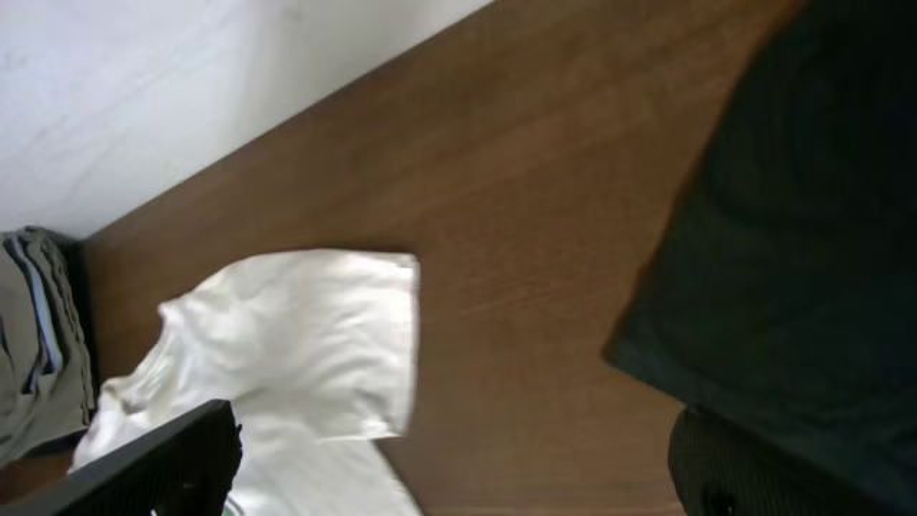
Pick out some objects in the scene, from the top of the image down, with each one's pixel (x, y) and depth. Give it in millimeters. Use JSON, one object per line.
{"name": "folded gray clothing", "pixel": [40, 248], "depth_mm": 595}
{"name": "black cloth", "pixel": [777, 298], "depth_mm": 275}
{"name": "white cloth", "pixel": [311, 351], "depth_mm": 442}
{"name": "folded gray clothing", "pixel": [52, 357], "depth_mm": 570}
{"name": "folded gray clothing", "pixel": [69, 392], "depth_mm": 579}

